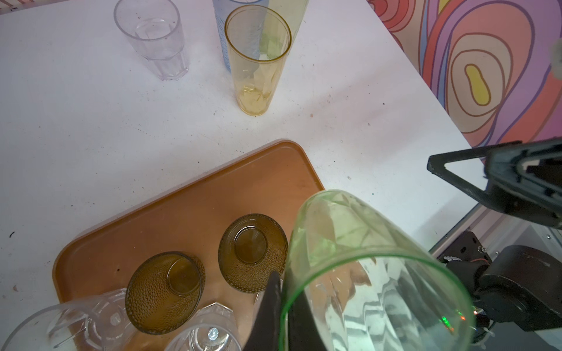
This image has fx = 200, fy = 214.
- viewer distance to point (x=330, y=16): 47.4cm
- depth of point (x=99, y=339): 24.4cm
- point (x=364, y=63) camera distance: 45.6cm
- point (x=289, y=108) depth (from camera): 38.8cm
